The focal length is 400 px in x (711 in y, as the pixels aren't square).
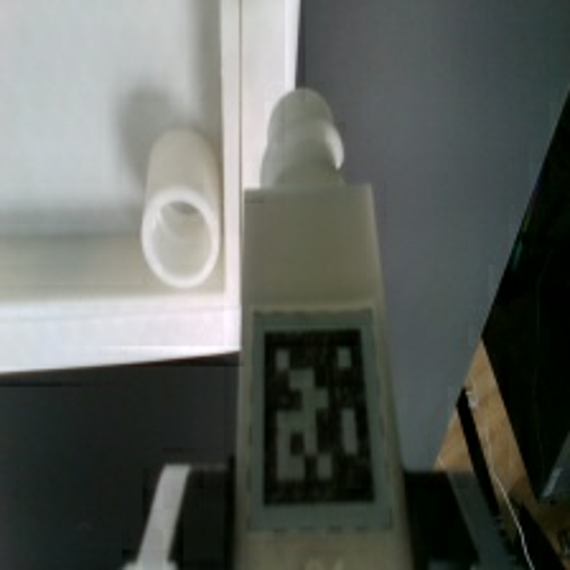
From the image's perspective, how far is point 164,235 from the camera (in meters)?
0.18

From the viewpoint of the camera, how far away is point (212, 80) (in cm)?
17.5

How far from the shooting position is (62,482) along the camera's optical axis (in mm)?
284

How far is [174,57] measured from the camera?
170 mm

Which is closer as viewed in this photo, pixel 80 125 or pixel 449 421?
pixel 80 125

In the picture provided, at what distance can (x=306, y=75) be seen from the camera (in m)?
0.18

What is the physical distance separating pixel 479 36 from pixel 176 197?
0.466ft

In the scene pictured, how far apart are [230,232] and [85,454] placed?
0.549ft

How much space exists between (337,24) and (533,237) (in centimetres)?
127.2

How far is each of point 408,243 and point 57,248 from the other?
0.597ft

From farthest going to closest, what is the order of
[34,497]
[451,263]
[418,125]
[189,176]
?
[34,497]
[451,263]
[418,125]
[189,176]

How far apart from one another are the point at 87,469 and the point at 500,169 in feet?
0.93

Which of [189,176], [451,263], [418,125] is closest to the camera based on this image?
[189,176]

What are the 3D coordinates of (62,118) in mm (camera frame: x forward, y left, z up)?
(175, 98, 40)

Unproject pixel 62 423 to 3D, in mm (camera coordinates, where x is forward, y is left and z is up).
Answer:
(258, 145, -52)

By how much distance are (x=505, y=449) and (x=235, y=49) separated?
1861 mm

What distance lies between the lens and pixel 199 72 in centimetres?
17.4

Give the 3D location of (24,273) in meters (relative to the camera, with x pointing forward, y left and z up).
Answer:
(0.179, 0.118, 0.002)

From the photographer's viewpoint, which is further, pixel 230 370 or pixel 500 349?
pixel 500 349

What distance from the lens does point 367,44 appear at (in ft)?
0.59

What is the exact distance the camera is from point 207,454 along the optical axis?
0.958 feet

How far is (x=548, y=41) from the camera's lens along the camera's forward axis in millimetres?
191

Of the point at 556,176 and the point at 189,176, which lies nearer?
the point at 189,176
